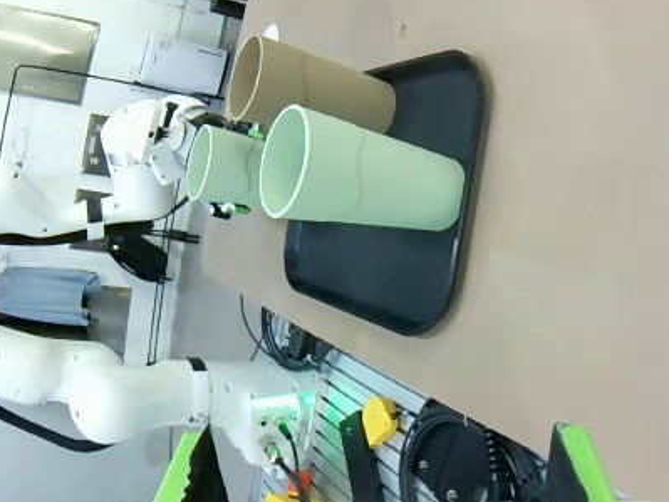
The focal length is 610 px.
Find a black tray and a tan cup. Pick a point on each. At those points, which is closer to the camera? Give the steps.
Black tray: pixel (393, 276), depth ≈ 59.3 cm
Tan cup: pixel (274, 74), depth ≈ 53.0 cm
Depths: 53.0 < 59.3
Closer to the camera: tan cup
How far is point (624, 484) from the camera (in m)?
0.353
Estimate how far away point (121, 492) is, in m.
4.295
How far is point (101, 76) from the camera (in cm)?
371.3
